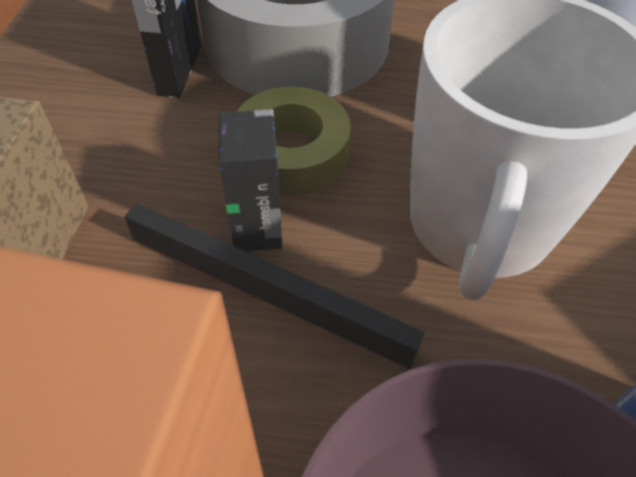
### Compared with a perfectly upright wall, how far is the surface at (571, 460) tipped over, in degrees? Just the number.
10

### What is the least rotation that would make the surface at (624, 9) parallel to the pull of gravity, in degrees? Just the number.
0

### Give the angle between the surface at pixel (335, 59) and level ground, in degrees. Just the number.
90

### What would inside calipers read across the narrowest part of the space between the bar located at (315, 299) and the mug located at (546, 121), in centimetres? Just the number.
2.0

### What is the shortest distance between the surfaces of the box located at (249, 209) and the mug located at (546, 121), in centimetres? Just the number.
5.6

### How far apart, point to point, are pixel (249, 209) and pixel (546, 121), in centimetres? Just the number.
14.1

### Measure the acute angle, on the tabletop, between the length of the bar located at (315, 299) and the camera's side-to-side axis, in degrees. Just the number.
27

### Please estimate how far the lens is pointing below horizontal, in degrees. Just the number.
54

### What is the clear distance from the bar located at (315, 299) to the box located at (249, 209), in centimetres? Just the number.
0.7

